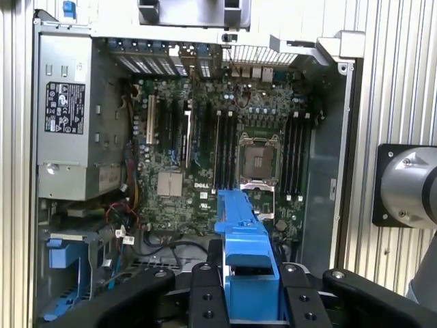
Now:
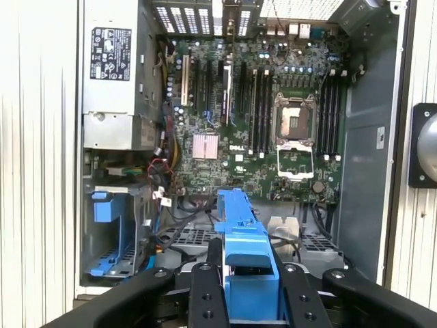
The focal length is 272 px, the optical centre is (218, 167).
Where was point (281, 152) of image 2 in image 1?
[245, 190]
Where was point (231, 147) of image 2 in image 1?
[195, 184]
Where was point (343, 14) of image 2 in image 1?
[302, 63]
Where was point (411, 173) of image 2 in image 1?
[375, 212]
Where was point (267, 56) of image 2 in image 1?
[231, 97]
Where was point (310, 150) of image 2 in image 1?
[273, 190]
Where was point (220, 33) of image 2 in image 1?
[186, 74]
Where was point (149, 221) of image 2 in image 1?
[109, 261]
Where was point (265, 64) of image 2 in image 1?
[230, 104]
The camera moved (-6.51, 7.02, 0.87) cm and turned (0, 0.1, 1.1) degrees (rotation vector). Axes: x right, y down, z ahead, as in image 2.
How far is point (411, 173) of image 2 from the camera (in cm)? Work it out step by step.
Same point in image 1: (375, 212)
Lens distortion: small
Without the rotation = (375, 212) rotated by (0, -0.1, -1.1) degrees = (375, 209)
Disparity in x = 375 - 411 = -36 px
Pixels from centre = 375 - 218 = 157 px
Depth = (focal length * move right - pixels from centre * move ahead) / disparity = (272 * (-6.51) - 157 * 0.87) / (-36) = (-1770.72 - 136.59) / (-36) = -1907.31 / (-36) = 53.0 cm
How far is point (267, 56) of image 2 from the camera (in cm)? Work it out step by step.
Same point in image 1: (231, 97)
Lens distortion: small
Without the rotation = (231, 97) rotated by (0, -0.1, -1.1) degrees = (229, 97)
Disparity in y = 97 - 56 = 41 px
Pixels from centre = 97 - 167 = -70 px
Depth = (focal length * move down - pixels from centre * move ahead) / disparity = (272 * 7.02 - (-70) * 0.87) / 41 = (1909.44 - (-60.9)) / 41 = 1970.34 / 41 = 48.1 cm
